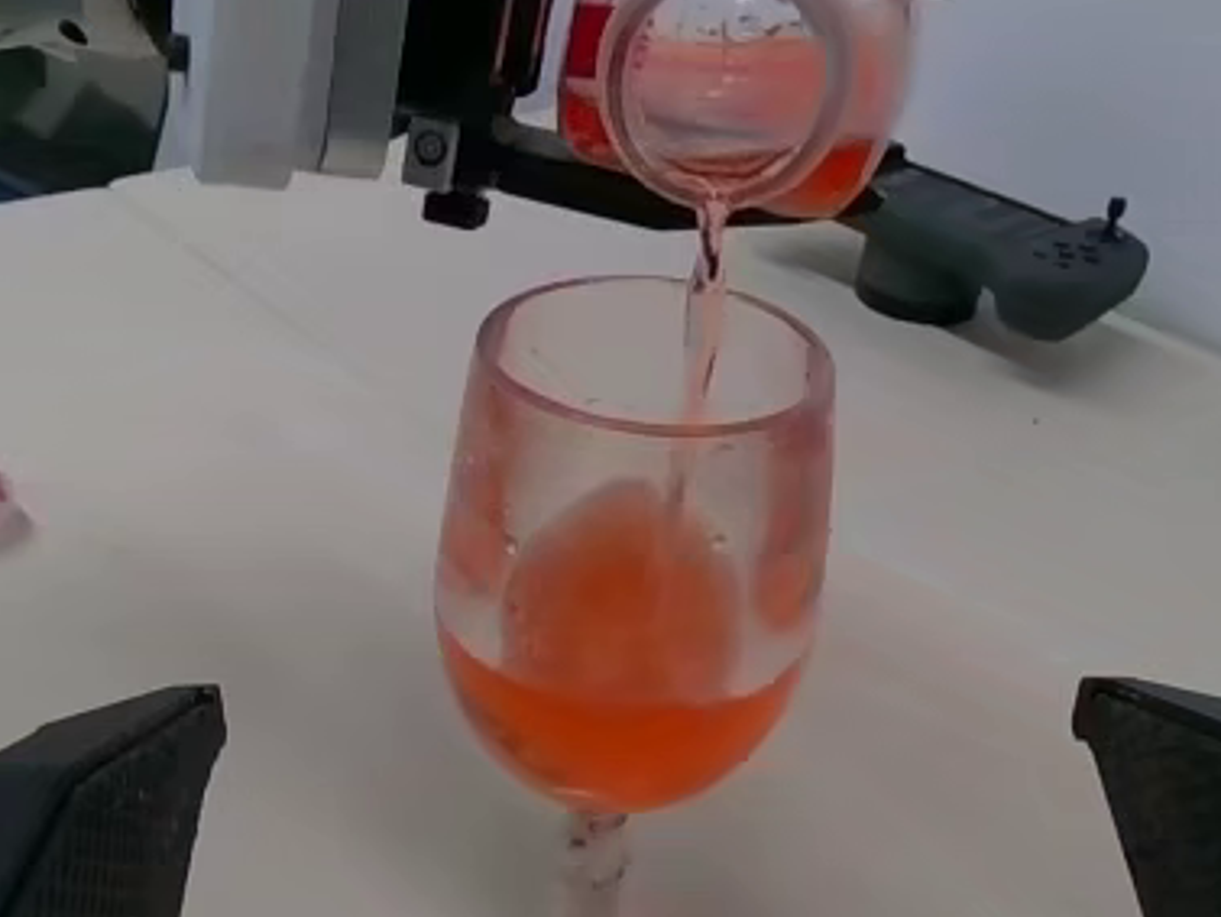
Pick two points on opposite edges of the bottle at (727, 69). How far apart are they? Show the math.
Physical size ≈ 5.4 cm
Endpoints: (570, 38), (901, 104)
Size in the image = √((901 - 570)² + (104 - 38)²) = 338 px
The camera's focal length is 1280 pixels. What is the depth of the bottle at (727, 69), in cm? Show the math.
Depth = focal length × physical size / size in the image = 1280 × 5.4 / 338 = 20.4 cm
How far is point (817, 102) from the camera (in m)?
0.194
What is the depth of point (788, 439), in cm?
20.5
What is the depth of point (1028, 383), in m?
0.601
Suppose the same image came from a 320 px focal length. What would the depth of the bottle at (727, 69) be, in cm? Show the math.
Depth = focal length × physical size / size in the image = 320 × 5.4 / 338 = 5.1 cm
